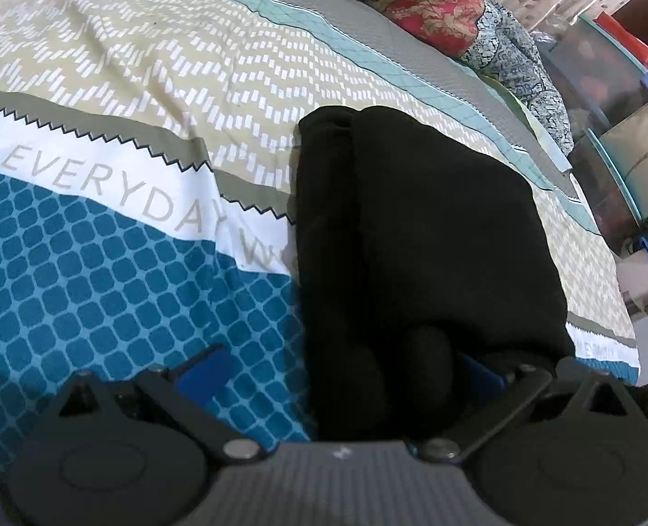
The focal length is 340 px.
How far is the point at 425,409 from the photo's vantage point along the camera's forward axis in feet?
0.385

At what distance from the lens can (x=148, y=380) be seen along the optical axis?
0.276ft

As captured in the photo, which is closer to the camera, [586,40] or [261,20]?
[261,20]

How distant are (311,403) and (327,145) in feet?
0.487

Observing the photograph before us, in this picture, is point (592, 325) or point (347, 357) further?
point (592, 325)

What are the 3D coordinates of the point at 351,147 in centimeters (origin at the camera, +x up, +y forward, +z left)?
(6.7, 19.0, -1.5)

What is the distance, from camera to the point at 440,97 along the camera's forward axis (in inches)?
17.84

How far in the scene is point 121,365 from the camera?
0.353 feet

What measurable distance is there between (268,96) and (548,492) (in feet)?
0.909

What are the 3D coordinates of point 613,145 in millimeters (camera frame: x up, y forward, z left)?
(381, 731, -906)

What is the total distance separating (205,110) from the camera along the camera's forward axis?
0.633 ft

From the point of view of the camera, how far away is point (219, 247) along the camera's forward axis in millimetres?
157

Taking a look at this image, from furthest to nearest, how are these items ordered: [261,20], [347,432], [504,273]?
[261,20]
[504,273]
[347,432]

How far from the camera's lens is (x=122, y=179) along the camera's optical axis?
0.467 ft

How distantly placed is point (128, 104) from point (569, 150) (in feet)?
3.500

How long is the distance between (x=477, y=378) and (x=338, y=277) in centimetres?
7.7

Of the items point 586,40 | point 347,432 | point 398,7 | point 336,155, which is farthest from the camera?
point 586,40

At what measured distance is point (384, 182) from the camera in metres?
0.162

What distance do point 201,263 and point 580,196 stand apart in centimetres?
98.4

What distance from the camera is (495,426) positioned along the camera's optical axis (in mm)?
62

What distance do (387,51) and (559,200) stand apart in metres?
0.455

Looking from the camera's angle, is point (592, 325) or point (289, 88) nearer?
point (289, 88)

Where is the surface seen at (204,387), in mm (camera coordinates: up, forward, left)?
(-44, 111, 43)
